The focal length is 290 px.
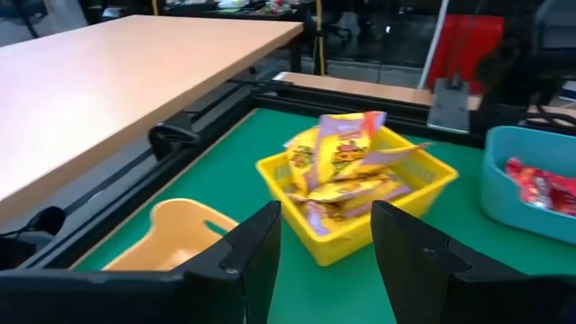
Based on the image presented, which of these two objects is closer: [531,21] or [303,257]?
[303,257]

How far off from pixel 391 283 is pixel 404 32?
3217 mm

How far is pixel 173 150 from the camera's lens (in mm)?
402

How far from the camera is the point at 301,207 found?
0.256 meters

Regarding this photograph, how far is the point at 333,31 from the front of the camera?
2855mm

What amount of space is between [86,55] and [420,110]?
79.8 centimetres

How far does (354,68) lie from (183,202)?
2.758m

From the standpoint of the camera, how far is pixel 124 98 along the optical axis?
504 mm

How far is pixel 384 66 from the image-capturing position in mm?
2752

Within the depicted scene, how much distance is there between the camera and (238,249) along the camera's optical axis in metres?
0.068

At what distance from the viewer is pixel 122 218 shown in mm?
305

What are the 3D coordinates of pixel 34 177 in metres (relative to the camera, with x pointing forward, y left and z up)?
(0.333, 0.296, -0.015)

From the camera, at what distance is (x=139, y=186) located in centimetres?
32.5

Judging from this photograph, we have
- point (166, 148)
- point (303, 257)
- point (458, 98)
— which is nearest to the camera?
point (303, 257)

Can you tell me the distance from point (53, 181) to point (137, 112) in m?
0.156

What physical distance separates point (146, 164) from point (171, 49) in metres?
0.459

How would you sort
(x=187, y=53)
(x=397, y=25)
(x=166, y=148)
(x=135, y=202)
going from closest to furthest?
(x=135, y=202) < (x=166, y=148) < (x=187, y=53) < (x=397, y=25)

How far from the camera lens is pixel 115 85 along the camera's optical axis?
557 millimetres

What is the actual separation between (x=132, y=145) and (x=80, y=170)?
8.1cm

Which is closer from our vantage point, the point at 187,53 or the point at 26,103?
the point at 26,103

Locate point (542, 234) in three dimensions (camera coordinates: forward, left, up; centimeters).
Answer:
(26.7, -23.3, -6.4)

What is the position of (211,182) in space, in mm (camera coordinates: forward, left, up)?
(353, 95, -21)

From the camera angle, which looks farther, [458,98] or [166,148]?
[458,98]
